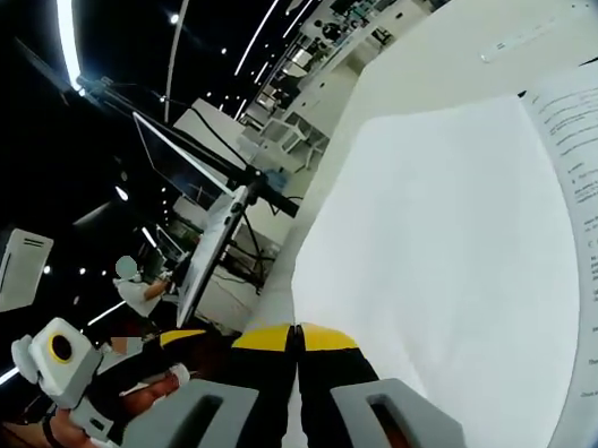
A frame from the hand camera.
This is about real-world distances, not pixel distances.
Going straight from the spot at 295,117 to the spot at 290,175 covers 1.17 m.
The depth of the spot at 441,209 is 0.19 m.
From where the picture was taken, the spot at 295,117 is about 2.90 m away.
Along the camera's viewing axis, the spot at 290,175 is 3.90 m out.
